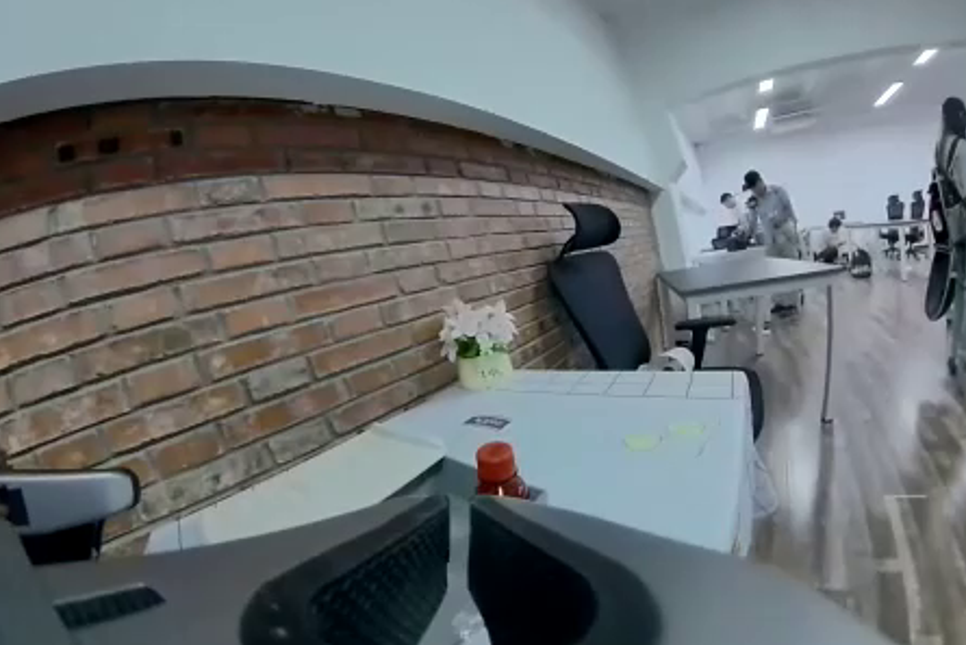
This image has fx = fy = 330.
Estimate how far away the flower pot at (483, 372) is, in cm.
73.8
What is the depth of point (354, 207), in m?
0.669
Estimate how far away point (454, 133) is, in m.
0.884
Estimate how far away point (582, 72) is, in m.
1.341
